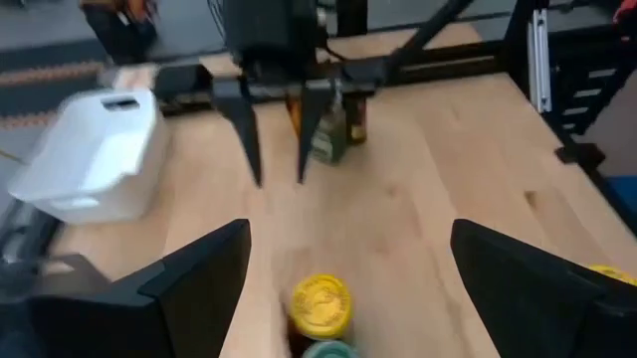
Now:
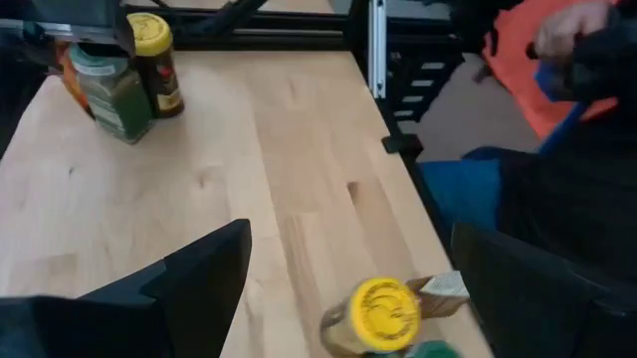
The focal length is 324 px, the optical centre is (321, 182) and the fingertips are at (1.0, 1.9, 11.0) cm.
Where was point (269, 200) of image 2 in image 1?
[451, 207]
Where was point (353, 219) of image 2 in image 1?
[536, 224]
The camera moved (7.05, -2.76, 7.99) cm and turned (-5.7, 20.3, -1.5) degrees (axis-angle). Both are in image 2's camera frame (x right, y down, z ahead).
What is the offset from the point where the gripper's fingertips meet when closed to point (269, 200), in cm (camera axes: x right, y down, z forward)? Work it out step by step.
Same point in image 1: (451, 207)
Lens distortion: small
With the camera's turn undone = (451, 207) rotated by (5.7, -20.3, 1.5) degrees = (329, 175)
Shift in x = 329 − 269 = 60 px
Pixels from centre = 329 − 321 = 8 px
Depth = (focal length × move right − pixels from centre × move ahead) / shift = (324 × 7.05 − 8 × 7.99) / 60 = (2284.2 − 63.92) / 60 = 2220.28 / 60 = 37.0 cm
Right of the camera = (x − centre x) × depth / focal length = (269 − 321) × 37.0 / 324 = -5.9 cm
Down from the camera = (y − centre y) × depth / focal length = (200 − 182) × 37.0 / 324 = 2.1 cm
Offset = (right, down, depth) − fingertips = (-5.9, 2.1, 37.0) − (1.0, 1.9, 11.0) = (-6.9, 0.2, 26.0) cm
Would the fingertips close on that exact spot? no
